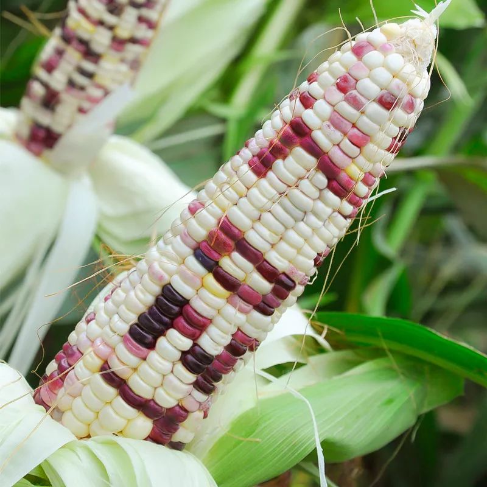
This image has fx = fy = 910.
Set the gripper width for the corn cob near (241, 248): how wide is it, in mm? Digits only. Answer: 40
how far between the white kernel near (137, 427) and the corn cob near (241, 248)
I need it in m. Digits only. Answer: 0.06
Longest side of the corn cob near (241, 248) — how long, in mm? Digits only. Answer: 159
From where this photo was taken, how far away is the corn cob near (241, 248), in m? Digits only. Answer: 0.26
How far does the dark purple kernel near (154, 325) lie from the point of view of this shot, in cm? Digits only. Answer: 26
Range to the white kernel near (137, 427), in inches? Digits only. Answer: 10
